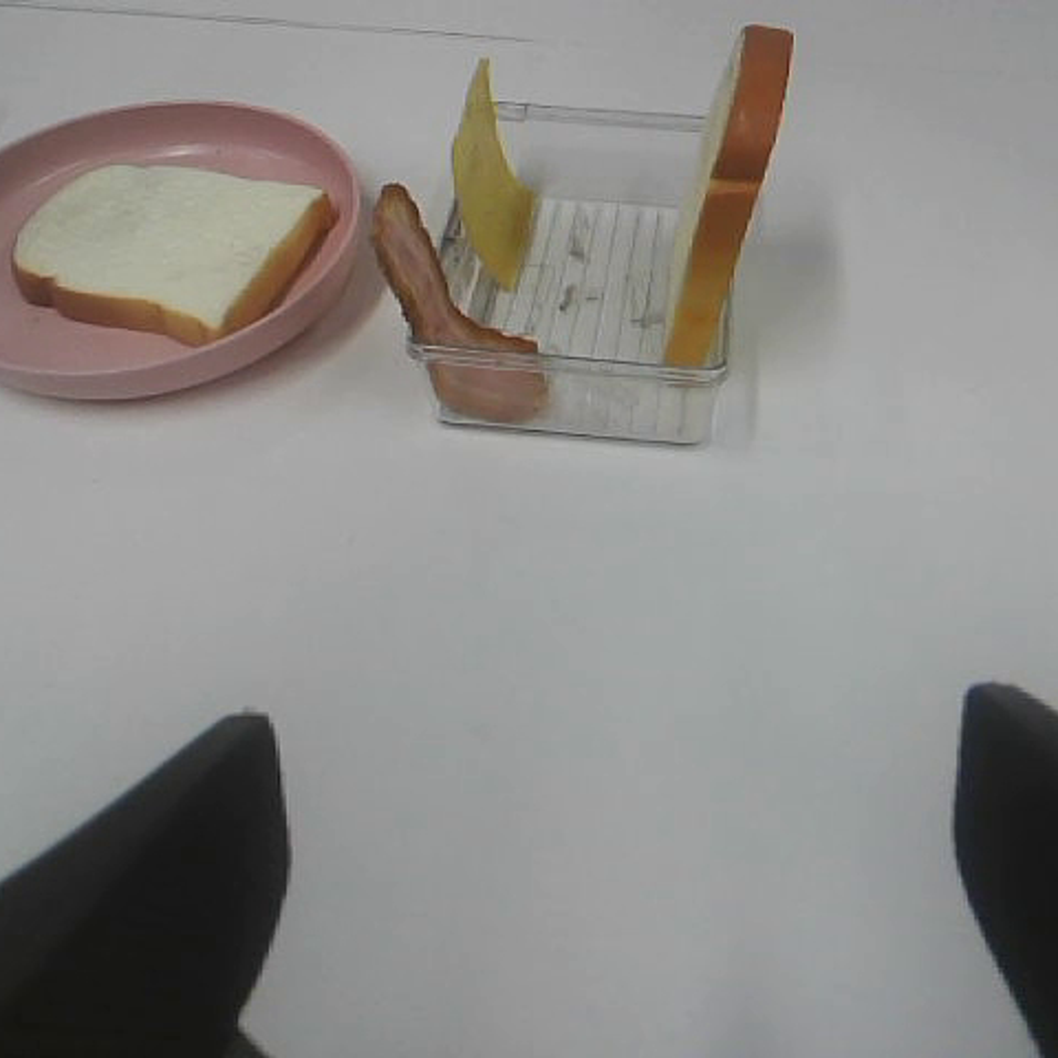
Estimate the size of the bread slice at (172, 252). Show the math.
Real size: about 12.7 cm
Edges: (21, 229), (296, 272)
Apparent size = sqrt((296 - 21)^2 + (272 - 229)^2) = 278 px
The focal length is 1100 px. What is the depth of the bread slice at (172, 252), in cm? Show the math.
Distance = focal length * real size / apparent size = 1100 * 12.7 / 278 = 50.3 cm
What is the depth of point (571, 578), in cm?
43.2
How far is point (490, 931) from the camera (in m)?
0.344
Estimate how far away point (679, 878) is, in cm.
35.5
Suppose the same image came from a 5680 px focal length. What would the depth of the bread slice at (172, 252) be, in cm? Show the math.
Distance = focal length * real size / apparent size = 5680 * 12.7 / 278 = 259.5 cm
